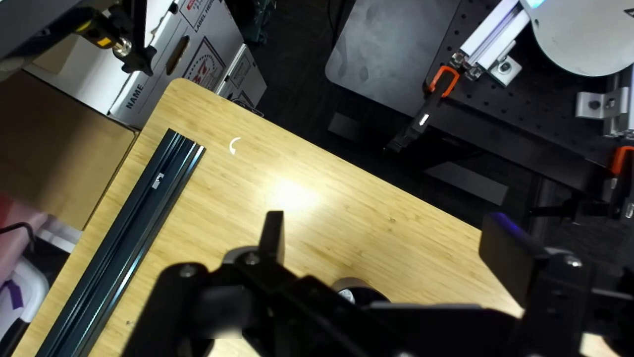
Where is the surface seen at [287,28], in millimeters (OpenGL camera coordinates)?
(-110, 565, -1356)

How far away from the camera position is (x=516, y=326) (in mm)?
80

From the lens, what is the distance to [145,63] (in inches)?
16.13

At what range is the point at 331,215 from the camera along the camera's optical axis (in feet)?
1.698

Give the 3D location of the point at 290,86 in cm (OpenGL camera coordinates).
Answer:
(-9.5, 34.7, -134.1)

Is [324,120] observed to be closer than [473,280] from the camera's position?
No

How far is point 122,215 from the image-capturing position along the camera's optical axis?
49.4cm

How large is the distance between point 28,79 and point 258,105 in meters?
0.719

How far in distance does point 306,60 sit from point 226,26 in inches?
21.15

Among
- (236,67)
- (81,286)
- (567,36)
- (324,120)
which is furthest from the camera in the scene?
(324,120)

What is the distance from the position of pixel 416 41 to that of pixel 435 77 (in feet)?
0.213

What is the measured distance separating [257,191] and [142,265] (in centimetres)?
19.7

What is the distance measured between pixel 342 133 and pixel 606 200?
33.71 inches

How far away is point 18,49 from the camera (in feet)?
0.926

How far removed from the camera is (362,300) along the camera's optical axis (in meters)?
0.395

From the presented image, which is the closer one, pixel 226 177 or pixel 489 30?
pixel 489 30

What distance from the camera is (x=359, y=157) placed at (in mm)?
1304

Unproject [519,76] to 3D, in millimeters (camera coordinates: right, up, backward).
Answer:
(279, 143, -500)

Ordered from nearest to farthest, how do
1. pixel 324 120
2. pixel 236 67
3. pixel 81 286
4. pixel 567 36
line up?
1. pixel 567 36
2. pixel 81 286
3. pixel 236 67
4. pixel 324 120

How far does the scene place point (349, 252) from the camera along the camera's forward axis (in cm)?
51.1

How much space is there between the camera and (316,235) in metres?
0.516

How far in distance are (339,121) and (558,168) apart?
2.708ft

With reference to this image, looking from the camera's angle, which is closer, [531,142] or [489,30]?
[489,30]
